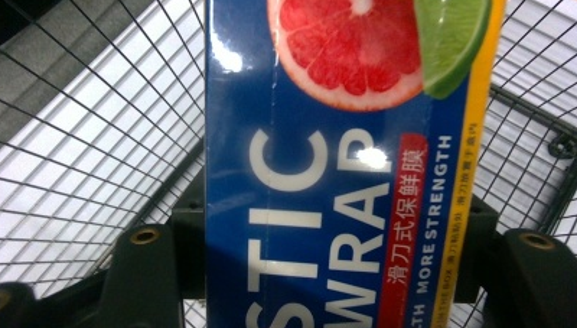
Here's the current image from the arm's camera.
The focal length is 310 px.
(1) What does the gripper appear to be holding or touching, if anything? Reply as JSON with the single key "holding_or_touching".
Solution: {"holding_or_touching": "blue plastic wrap box"}
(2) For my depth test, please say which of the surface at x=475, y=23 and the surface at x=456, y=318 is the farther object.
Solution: The surface at x=456, y=318
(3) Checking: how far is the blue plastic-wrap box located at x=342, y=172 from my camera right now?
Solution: 5.2 centimeters
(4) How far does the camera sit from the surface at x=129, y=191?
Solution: 19.0 centimeters
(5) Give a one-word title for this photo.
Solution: Packaging
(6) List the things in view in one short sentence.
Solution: A blue box of plastic wrap with fruit pictured on it, black gripper parts, and a dark wire mesh basket are in view.
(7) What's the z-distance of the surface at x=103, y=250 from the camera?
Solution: 19.9 centimeters
